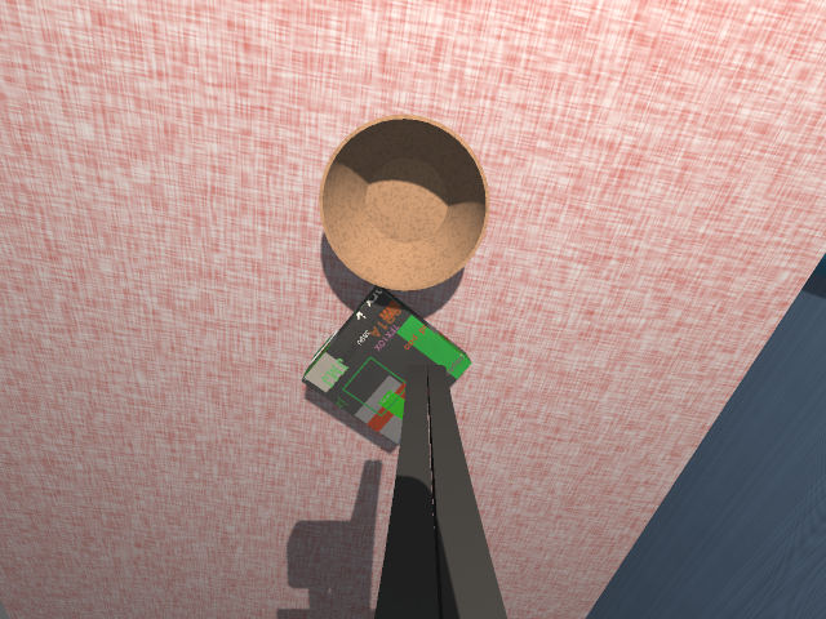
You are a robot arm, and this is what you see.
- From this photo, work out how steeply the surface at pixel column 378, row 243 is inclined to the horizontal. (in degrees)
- 58°
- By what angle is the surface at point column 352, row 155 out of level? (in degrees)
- 65°
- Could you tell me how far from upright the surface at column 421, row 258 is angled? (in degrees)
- 30°
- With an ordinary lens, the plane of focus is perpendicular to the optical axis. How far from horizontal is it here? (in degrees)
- 24°
